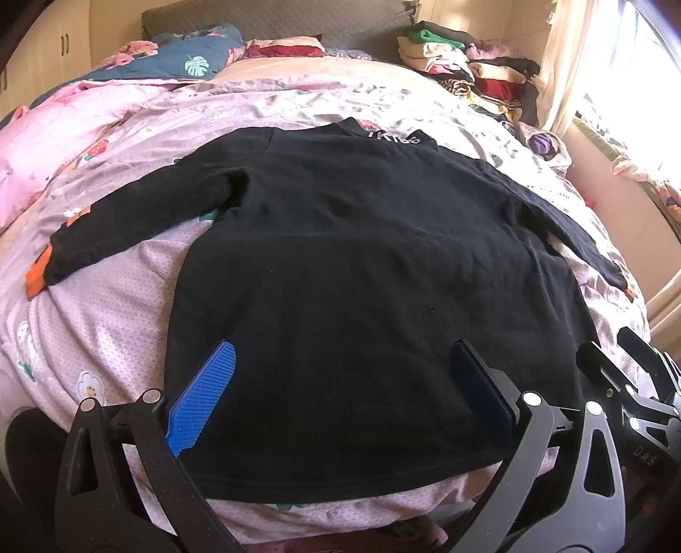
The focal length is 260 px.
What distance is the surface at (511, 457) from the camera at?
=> 0.043 meters.
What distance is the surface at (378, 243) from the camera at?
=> 0.219 meters.
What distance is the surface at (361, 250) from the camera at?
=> 0.213 meters.
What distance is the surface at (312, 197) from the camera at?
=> 0.266 meters.
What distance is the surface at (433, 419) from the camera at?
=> 0.148 meters.
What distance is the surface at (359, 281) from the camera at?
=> 0.197 meters.
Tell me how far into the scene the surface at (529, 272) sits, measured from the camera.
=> 0.228 meters.
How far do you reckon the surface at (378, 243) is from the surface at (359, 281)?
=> 0.042 meters.
